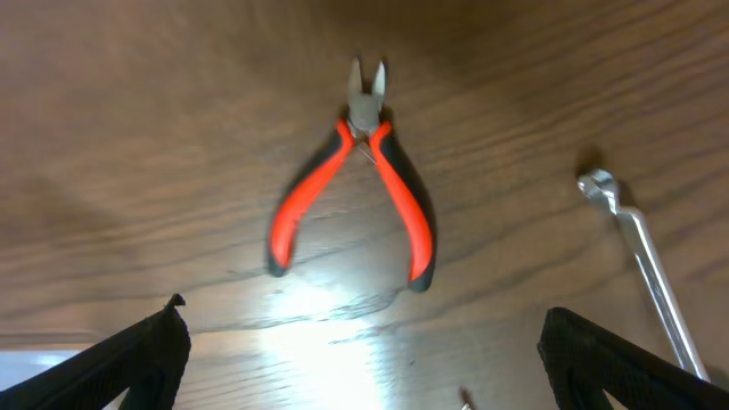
> Which way, right or left in the camera's view, would the pliers at pixel [360, 126] move if kicked on the side turned away from the small metal wrench at pixel [596, 182]?
right
> To narrow the gap between the pliers at pixel [360, 126] and the small metal wrench at pixel [596, 182] by nudging only the small metal wrench at pixel [596, 182], which side of the small metal wrench at pixel [596, 182] do you touch, left or right, in the camera's view?
right
